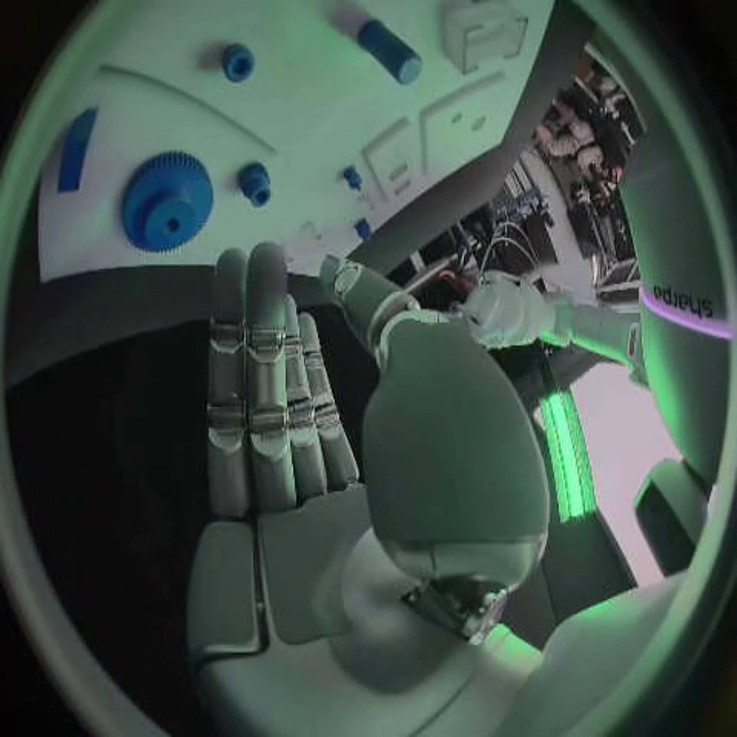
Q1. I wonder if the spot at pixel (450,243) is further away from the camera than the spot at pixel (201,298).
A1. Yes

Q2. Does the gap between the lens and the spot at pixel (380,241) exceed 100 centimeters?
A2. No

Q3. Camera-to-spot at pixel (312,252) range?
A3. About 27.4 centimeters.

